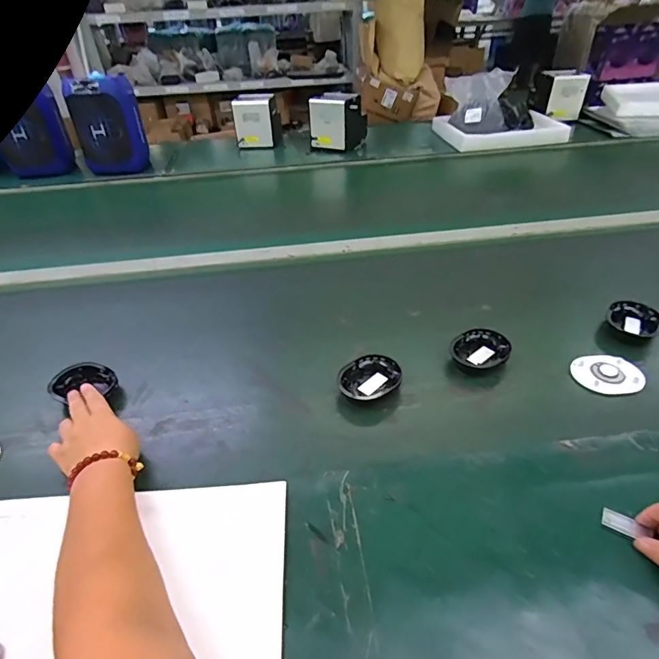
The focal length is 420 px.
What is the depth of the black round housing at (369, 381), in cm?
58.1
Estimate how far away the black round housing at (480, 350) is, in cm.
61.7
